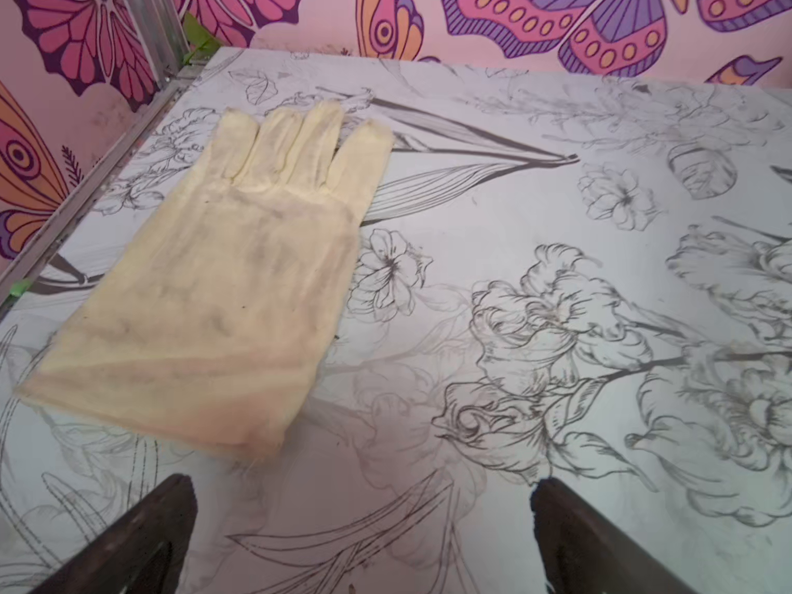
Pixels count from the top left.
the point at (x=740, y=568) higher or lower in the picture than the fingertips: Lower.
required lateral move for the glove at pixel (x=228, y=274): Left.
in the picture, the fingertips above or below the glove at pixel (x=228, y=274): Below.
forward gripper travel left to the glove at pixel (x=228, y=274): 120 millimetres.
